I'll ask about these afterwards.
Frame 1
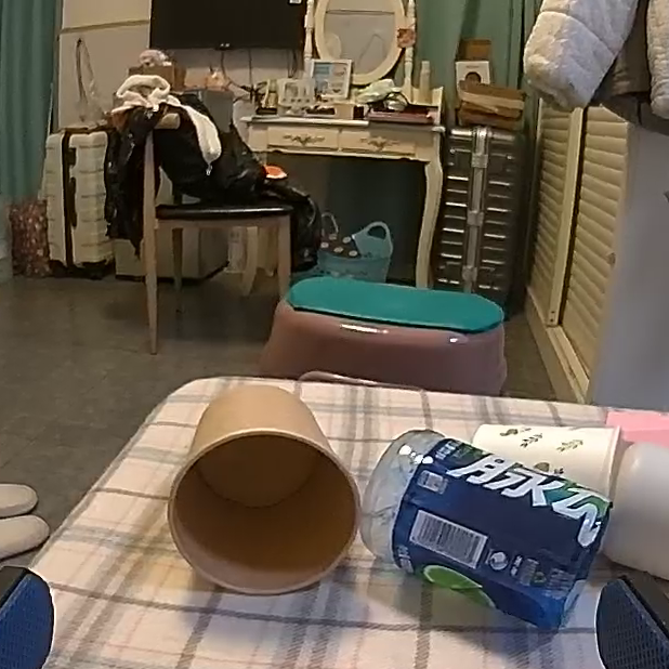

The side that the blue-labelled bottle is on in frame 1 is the right.
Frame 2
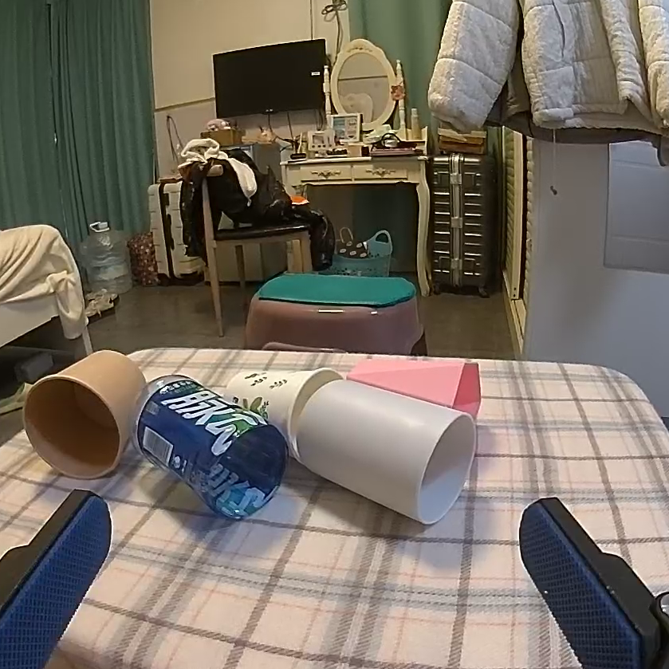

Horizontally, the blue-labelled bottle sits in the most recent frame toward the left.
